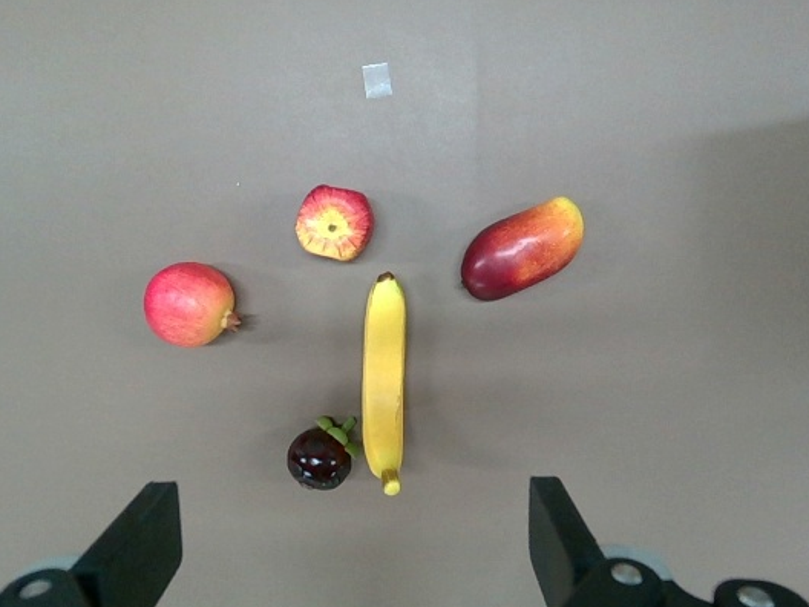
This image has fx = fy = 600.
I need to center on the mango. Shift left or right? right
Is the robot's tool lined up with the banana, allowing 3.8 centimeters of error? no
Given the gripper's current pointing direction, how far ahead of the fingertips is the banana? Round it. 37 centimeters
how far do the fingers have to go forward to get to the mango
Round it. 35 centimeters
